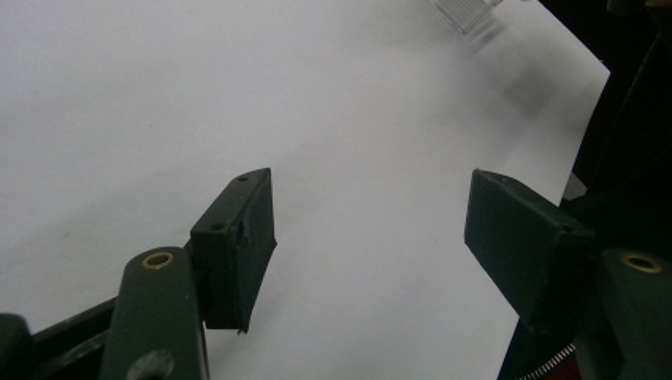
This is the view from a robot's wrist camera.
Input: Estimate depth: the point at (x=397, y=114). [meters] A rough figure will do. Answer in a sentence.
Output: In this image, the depth of the point at (x=397, y=114) is roughly 0.24 meters.
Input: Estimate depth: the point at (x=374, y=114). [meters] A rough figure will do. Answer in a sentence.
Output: In this image, the depth of the point at (x=374, y=114) is roughly 0.23 meters.
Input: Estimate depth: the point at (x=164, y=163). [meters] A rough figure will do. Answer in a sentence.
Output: In this image, the depth of the point at (x=164, y=163) is roughly 0.16 meters.
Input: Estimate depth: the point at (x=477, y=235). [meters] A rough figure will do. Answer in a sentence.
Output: In this image, the depth of the point at (x=477, y=235) is roughly 0.10 meters.
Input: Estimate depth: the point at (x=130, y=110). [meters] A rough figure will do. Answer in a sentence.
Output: In this image, the depth of the point at (x=130, y=110) is roughly 0.16 meters.
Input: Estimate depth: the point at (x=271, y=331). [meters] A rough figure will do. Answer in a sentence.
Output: In this image, the depth of the point at (x=271, y=331) is roughly 0.14 meters.
